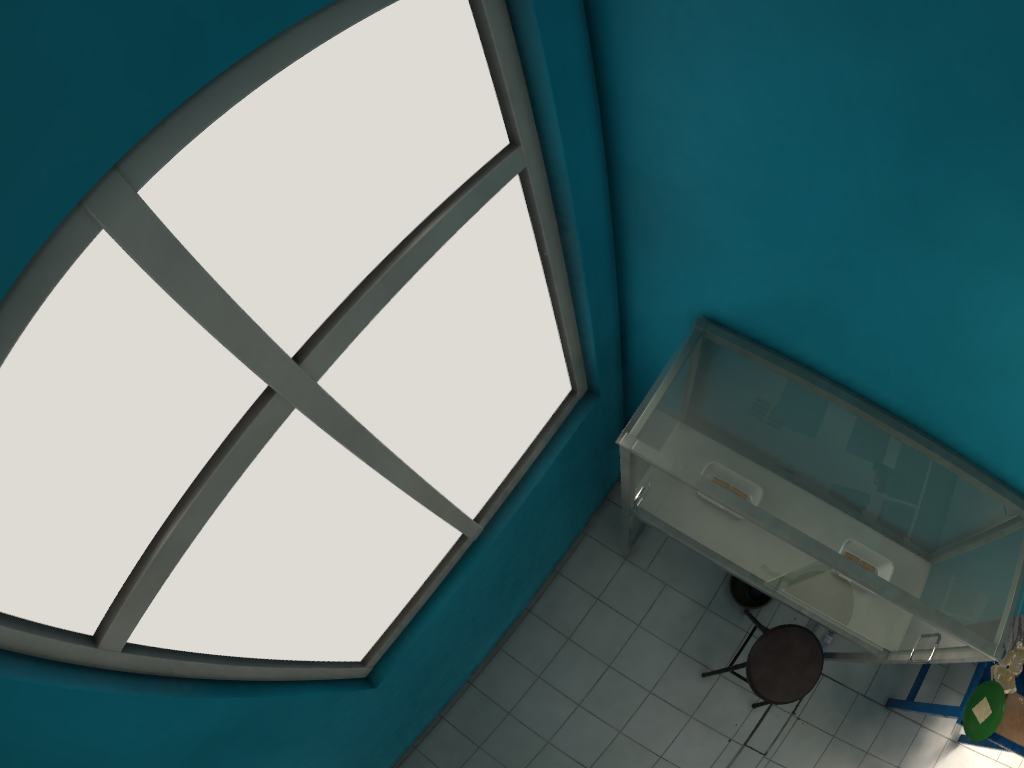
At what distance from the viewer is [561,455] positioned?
49.21 inches

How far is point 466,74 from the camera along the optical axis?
51.5cm

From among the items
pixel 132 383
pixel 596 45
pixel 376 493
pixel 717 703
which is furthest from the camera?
pixel 717 703

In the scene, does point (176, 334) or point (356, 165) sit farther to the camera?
point (356, 165)

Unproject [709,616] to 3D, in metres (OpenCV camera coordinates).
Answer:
(0.780, 0.918, 1.648)

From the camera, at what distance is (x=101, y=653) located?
1.260 ft

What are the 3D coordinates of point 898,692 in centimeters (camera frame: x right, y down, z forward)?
(158.8, 126.7, 123.8)

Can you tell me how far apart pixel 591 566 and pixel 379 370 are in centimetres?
151.9

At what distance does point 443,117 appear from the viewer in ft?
1.727

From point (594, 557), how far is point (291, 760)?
1379 millimetres

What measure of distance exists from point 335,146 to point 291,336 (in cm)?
21.6

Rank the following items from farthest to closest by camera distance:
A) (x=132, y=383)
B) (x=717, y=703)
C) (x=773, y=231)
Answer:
(x=717, y=703) → (x=773, y=231) → (x=132, y=383)

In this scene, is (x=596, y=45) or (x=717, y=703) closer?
(x=596, y=45)

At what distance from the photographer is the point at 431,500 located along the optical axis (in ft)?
2.922

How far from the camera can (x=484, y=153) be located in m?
0.613

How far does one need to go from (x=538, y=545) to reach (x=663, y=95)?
1.318 meters

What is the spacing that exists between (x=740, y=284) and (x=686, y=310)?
0.172 meters

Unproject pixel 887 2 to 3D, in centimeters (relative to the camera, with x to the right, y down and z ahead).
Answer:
(38.0, -38.6, 27.1)

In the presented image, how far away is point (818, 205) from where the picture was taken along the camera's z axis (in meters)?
0.545

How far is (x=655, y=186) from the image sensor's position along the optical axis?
2.396 feet

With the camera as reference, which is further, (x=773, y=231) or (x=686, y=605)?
(x=686, y=605)

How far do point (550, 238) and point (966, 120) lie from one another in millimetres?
663

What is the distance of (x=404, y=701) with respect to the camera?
1.232 metres
